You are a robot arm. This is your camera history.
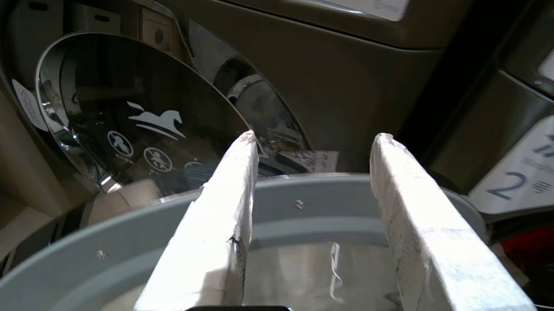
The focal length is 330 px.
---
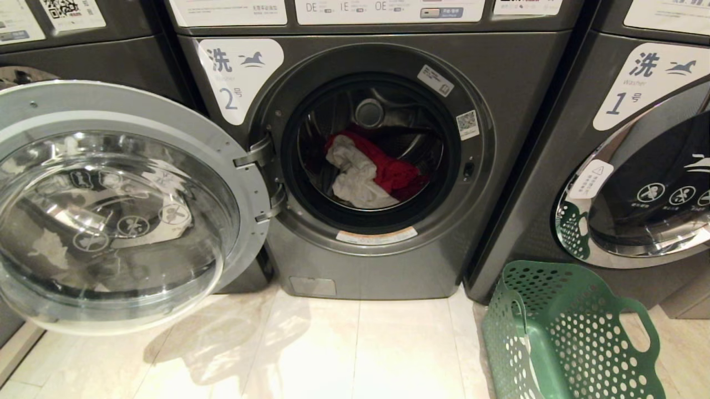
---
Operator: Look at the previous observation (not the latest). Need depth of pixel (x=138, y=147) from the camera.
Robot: about 58.3 centimetres
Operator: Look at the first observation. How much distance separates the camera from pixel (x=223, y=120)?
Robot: about 45.8 centimetres
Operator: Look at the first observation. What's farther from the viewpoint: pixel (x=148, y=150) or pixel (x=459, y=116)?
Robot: pixel (x=148, y=150)
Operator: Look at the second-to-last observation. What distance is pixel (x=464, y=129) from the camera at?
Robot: about 35.6 centimetres
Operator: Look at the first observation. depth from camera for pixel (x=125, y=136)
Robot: about 57.2 centimetres
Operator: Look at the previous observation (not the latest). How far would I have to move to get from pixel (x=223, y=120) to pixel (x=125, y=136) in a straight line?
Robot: about 22.0 centimetres
